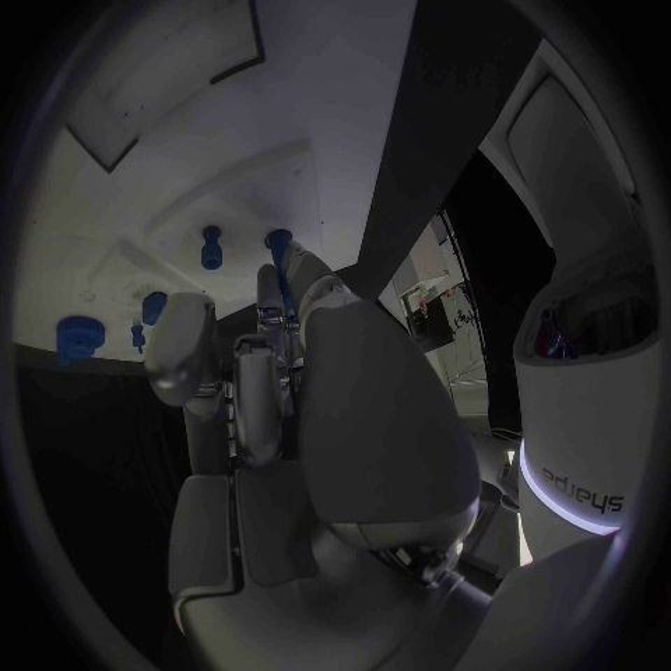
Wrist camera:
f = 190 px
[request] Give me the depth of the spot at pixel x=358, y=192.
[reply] 13.3 cm
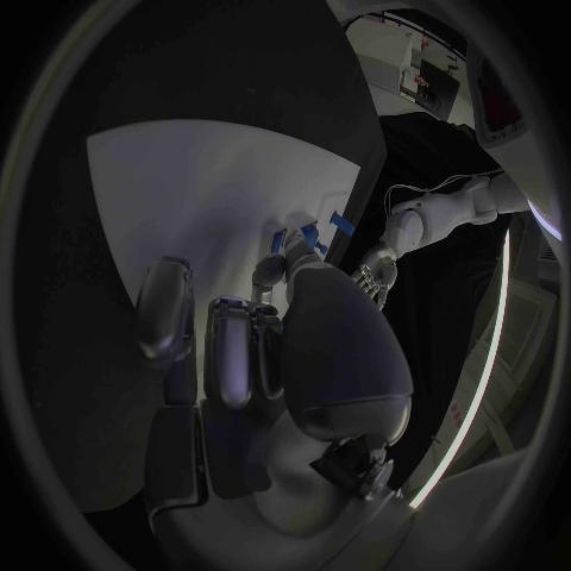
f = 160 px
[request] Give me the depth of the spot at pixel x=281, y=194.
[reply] 14.7 cm
